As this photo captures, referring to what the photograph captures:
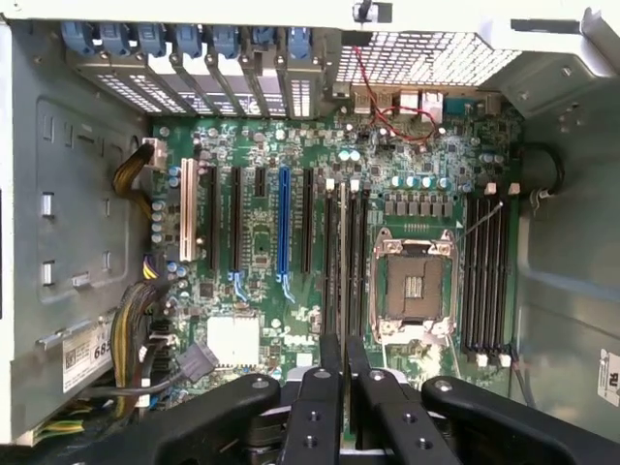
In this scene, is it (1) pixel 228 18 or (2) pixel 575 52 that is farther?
(2) pixel 575 52

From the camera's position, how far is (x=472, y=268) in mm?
333

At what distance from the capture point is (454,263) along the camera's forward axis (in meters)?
0.334

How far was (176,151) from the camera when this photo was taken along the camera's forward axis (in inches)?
12.81

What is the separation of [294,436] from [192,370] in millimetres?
211

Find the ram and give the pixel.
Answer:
(344, 271)

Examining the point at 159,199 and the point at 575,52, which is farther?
the point at 159,199

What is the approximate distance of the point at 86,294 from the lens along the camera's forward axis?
9.84 inches

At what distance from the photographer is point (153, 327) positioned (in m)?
0.325

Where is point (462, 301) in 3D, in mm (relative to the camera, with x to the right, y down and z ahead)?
(136, 57, 337)

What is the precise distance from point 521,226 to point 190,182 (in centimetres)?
28.8

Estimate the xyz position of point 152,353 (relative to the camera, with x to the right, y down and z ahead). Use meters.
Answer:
(-0.127, 0.094, 0.308)

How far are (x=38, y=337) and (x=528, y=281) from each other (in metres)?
0.358

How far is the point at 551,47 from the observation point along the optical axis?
0.647 ft

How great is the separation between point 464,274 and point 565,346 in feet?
0.297

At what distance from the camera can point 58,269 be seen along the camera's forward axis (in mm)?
221

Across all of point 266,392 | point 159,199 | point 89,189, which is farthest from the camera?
point 159,199

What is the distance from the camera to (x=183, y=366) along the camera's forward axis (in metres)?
0.263
